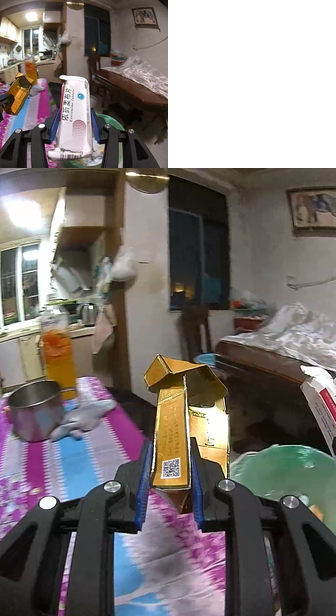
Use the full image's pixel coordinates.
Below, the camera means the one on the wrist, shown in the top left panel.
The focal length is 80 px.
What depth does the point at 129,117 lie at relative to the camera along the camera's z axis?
3.102 feet

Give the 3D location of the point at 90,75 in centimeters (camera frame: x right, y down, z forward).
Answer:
(13.1, -15.8, 159.3)

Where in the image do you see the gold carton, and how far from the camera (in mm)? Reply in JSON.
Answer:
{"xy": [19, 95], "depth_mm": 140}

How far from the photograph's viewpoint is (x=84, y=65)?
5.376 feet

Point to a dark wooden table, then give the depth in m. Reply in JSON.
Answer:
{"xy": [133, 91], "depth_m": 0.512}

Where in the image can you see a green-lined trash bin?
(114, 123)

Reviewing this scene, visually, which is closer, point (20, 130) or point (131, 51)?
point (20, 130)

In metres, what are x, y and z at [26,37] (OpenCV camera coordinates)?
(-2.311, -2.036, 2.402)

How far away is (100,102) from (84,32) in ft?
4.753

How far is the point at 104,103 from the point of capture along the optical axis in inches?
62.82

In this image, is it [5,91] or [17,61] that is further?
[17,61]

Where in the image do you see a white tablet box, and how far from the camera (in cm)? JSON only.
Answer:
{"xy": [75, 111], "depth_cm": 10.7}

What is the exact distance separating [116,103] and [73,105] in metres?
1.282

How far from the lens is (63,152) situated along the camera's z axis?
2.52 inches

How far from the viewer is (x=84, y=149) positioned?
0.243 ft

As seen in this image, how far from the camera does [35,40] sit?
2.668 meters

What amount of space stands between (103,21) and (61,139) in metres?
2.252

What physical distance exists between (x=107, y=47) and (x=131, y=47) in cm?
62.6

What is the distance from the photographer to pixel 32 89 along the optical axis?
43.4 centimetres

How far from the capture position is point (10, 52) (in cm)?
206.5

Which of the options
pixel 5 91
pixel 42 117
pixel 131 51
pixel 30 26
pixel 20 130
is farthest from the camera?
pixel 30 26
